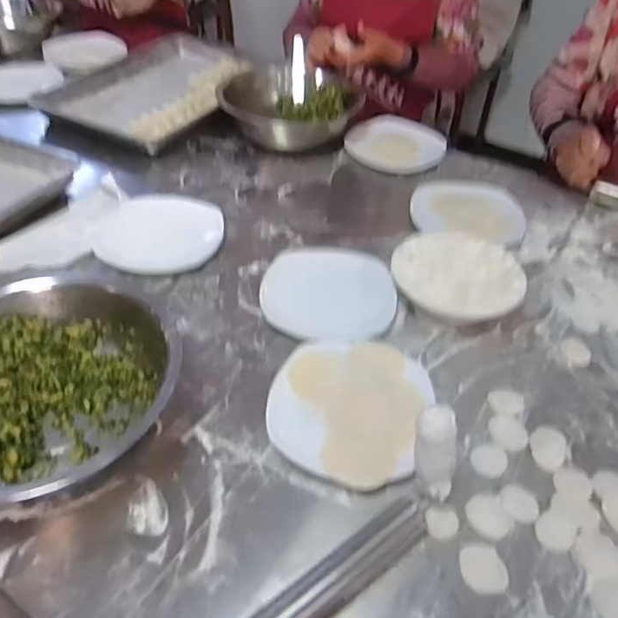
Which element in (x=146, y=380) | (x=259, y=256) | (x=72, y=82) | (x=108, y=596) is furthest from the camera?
(x=72, y=82)

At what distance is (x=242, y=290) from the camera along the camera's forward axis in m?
0.793

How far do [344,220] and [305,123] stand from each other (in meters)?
0.274

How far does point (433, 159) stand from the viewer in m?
1.088

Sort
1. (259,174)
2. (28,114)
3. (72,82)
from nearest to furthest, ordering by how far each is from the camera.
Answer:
(259,174) < (28,114) < (72,82)

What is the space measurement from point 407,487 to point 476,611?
0.405 ft

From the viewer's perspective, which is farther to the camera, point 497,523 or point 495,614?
point 497,523

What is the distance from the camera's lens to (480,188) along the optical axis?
1.005 m

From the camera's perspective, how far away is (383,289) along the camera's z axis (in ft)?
2.485

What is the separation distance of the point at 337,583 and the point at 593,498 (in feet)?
0.955

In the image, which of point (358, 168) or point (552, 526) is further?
point (358, 168)

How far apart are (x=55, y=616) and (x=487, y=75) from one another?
8.152 ft

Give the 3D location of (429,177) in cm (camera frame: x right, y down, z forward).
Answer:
(23.8, -26.1, 110.0)

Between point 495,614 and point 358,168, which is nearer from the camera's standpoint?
point 495,614

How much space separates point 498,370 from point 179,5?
1574mm

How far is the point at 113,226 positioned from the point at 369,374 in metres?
0.475

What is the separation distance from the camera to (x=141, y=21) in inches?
69.09

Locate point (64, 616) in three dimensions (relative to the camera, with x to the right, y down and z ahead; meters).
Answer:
(-0.209, 0.264, 0.478)

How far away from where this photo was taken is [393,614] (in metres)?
0.489

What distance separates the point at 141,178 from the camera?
1015 millimetres

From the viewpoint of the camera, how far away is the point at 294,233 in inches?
35.55

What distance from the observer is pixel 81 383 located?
64.3 cm

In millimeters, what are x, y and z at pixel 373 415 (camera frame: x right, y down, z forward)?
(72, 119, 621)
